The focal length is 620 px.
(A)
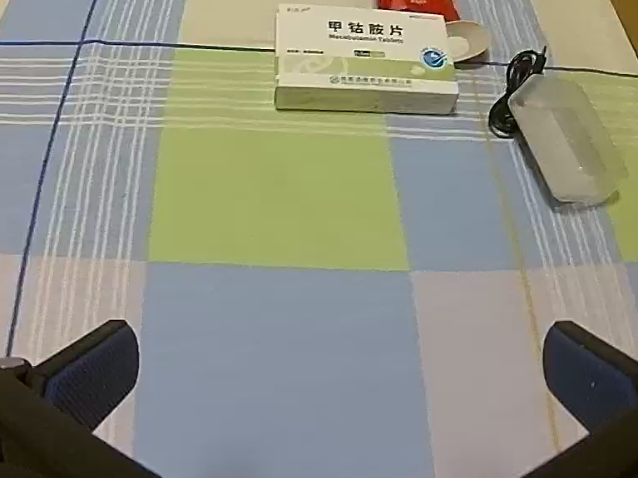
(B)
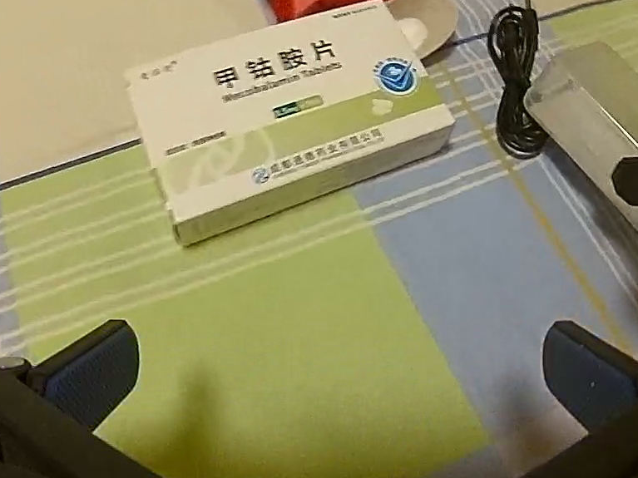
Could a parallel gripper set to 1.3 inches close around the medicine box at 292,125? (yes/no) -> No
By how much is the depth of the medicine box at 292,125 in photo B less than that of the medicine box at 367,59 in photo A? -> 7 inches
